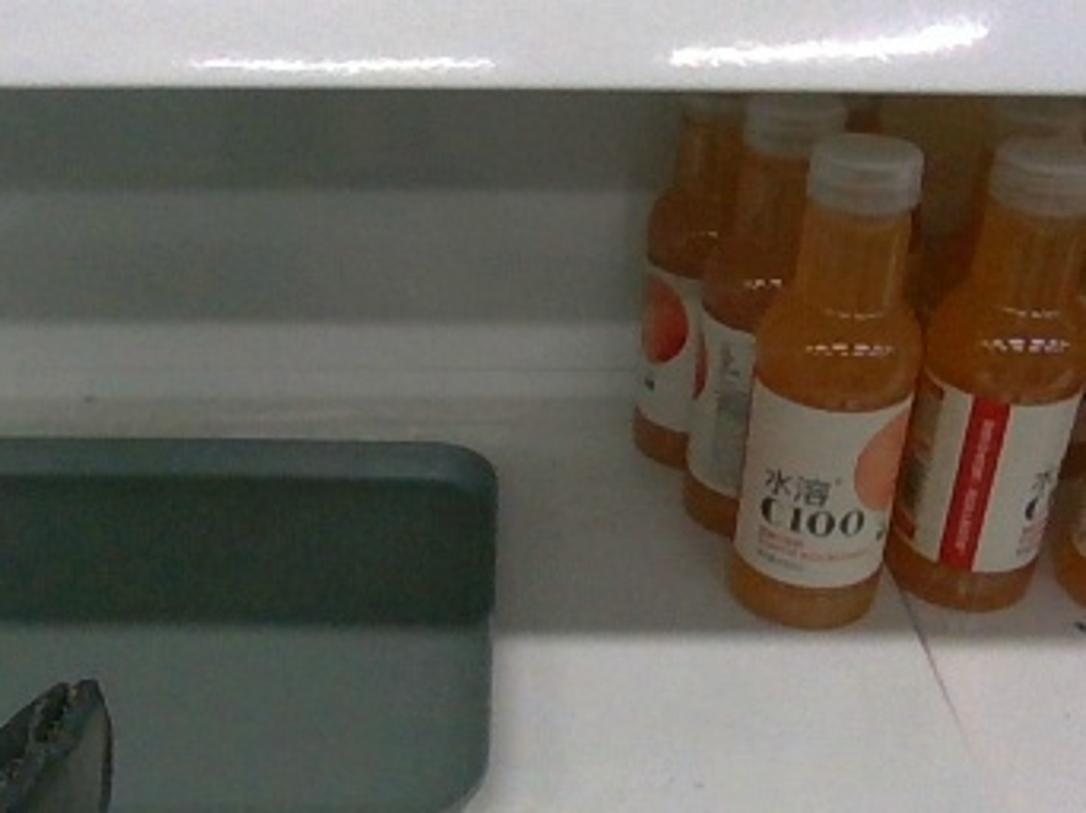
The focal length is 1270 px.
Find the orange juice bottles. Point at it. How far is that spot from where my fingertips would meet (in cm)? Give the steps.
Where the fingertips would meet: at (614, 716), depth ≈ 10.1 cm
Orange juice bottles: at (827, 408), depth ≈ 47.5 cm
Ahead = object depth - fingertip depth = 47.5 - 10.1 = 37.4 cm
Right of the fingertips ≈ 11.3 cm
Down from the fingertips ≈ -3.1 cm
Total distance = √(ahead² + right² + down²) = √(37.4² + 11.3² + (-3.1)²) = 39.2 cm
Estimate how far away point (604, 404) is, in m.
0.682
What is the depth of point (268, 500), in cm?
60.2
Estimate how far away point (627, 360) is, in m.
0.680
